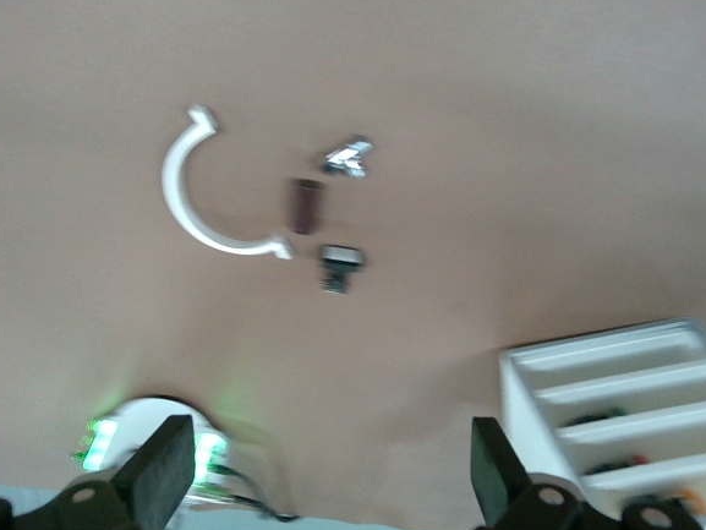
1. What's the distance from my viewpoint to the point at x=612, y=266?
Close to 0.636 m.
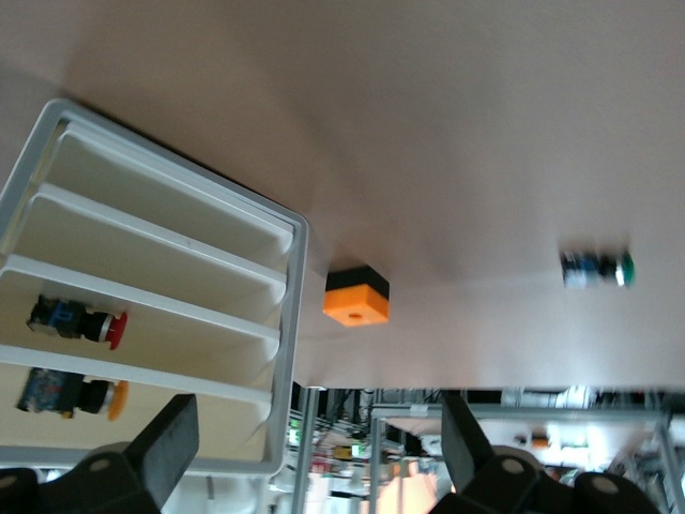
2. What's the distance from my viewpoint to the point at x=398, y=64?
Close to 0.314 m.
